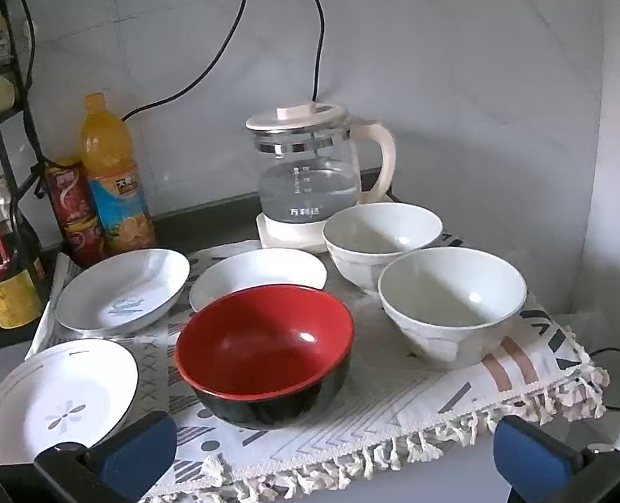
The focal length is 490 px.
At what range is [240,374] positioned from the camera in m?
0.493

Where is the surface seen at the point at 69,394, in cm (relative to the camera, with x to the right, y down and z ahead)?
(-28.8, 16.3, 51.8)

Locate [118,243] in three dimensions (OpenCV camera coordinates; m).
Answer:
(-0.311, -0.018, 0.761)

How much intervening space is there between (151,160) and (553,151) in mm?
865

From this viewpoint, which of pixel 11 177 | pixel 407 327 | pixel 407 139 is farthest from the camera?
pixel 407 139

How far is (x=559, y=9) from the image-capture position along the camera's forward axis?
0.869 meters

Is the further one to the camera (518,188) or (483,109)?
(518,188)

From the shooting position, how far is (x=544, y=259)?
1168 millimetres

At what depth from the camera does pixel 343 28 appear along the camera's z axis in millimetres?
795

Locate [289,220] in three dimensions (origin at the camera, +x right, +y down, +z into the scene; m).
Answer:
(-0.030, -0.046, 0.728)

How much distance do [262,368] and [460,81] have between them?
0.693m

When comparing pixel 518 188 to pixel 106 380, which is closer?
pixel 106 380

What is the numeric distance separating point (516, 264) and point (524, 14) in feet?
1.977

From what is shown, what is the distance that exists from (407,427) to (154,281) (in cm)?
45.5

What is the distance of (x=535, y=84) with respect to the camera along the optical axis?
0.940 metres

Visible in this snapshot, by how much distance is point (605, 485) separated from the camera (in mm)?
65

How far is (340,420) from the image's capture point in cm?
45.5

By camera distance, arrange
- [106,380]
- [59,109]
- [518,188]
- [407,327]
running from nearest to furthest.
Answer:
[407,327], [106,380], [59,109], [518,188]

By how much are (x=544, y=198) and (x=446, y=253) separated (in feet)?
2.192

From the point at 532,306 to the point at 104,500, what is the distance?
584mm

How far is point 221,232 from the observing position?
85.1cm

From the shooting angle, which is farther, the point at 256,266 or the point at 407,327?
the point at 256,266

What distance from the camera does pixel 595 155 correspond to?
106.7cm
